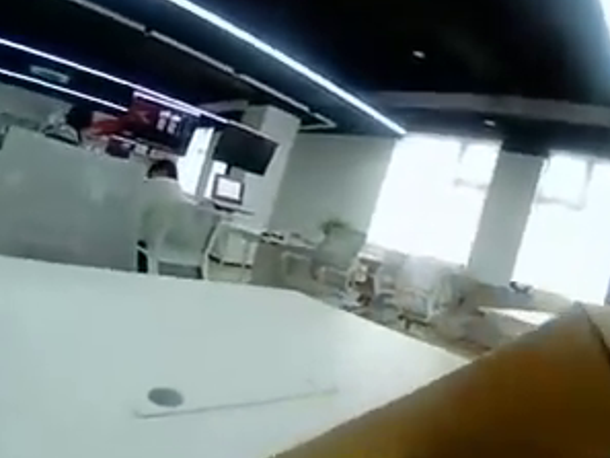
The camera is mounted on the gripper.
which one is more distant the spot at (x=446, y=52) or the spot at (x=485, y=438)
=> Probably the spot at (x=446, y=52).
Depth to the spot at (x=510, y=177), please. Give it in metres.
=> That's 4.57 m.
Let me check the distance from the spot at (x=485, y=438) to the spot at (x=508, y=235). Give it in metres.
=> It's about 4.84 m.
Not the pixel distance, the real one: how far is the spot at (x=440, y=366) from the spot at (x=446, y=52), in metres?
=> Roughly 3.51 m in a straight line.
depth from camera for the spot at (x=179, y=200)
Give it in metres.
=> Estimated at 2.66 m.
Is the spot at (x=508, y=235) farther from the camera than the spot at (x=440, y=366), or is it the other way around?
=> The spot at (x=508, y=235) is the farther one.
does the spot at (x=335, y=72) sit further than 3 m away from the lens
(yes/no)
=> yes
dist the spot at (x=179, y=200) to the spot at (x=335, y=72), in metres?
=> About 2.91 m.
